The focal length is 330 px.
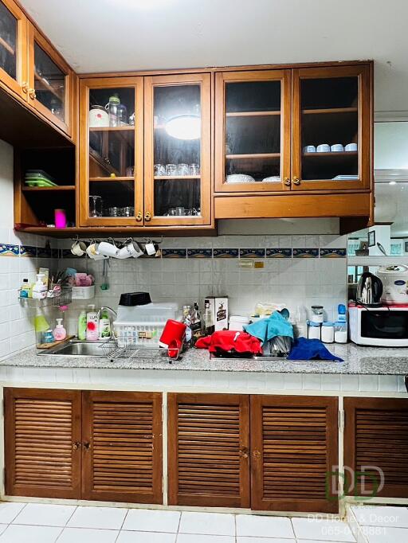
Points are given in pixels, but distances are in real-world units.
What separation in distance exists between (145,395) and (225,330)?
0.63 metres

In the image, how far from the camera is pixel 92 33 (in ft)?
5.20

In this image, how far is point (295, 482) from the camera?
1.68 m

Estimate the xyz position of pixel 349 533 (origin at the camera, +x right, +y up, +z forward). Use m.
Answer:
(0.69, -1.24, 1.57)

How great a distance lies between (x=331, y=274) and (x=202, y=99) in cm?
139

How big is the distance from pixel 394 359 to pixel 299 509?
936mm

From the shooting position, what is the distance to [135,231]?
79.2 inches

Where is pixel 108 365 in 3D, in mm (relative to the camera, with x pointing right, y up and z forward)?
(-505, -497, 1763)

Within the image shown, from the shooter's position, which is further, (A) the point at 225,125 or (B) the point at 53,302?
(B) the point at 53,302

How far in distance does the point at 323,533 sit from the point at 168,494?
2.54ft

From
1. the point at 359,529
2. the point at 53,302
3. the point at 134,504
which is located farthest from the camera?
the point at 53,302

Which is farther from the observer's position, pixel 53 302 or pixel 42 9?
pixel 53 302

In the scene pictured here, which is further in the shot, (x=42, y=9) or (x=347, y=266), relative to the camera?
(x=347, y=266)

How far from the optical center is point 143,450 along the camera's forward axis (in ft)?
5.73

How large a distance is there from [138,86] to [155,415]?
183 centimetres

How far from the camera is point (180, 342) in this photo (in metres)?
1.92

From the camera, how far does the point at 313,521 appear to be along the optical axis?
1.65m

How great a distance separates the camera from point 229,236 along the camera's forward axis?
233cm

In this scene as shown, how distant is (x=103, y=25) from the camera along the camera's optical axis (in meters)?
1.53

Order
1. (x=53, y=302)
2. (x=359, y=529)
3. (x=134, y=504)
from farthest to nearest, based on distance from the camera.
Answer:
(x=53, y=302) > (x=134, y=504) > (x=359, y=529)

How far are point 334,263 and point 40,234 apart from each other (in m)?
1.99

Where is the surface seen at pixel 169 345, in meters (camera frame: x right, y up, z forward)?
(-0.20, -0.43, 1.91)

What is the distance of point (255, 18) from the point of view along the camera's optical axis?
1482mm
